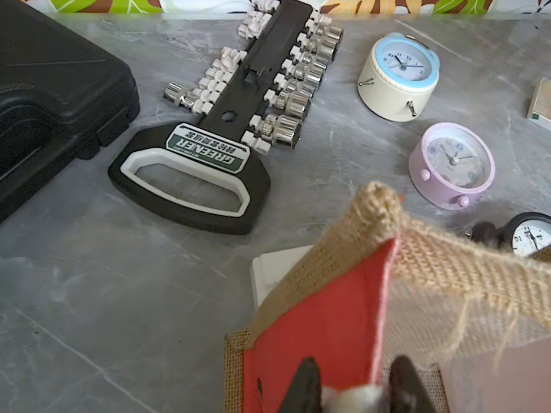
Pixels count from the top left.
**Question:** So how far away from us is the surface at column 379, row 2 in this picture?
Options: 53.8cm | 27.8cm
**Answer:** 53.8cm

**Question:** What is the distance between the camera and the surface at column 258, row 166?
Options: 19.6cm | 137.3cm | 37.5cm | 71.8cm
**Answer:** 37.5cm

**Question:** Which is nearer to us in this shot, the surface at column 415, row 375 or the surface at column 80, row 163?
Options: the surface at column 415, row 375 | the surface at column 80, row 163
**Answer:** the surface at column 415, row 375

**Question:** How far apart are the surface at column 80, row 163 and the surface at column 271, row 61 in real space, point to point?
Options: 5.8cm | 10.9cm | 20.3cm
**Answer:** 20.3cm

**Question:** Please tell me whether the surface at column 70, row 114 or the surface at column 271, row 61 is farther from the camera.
Options: the surface at column 70, row 114 | the surface at column 271, row 61
**Answer:** the surface at column 271, row 61

**Question:** Please report the distance between the lens and the surface at column 218, row 389.
Options: 31.2cm | 19.8cm | 49.1cm | 12.6cm
**Answer:** 31.2cm

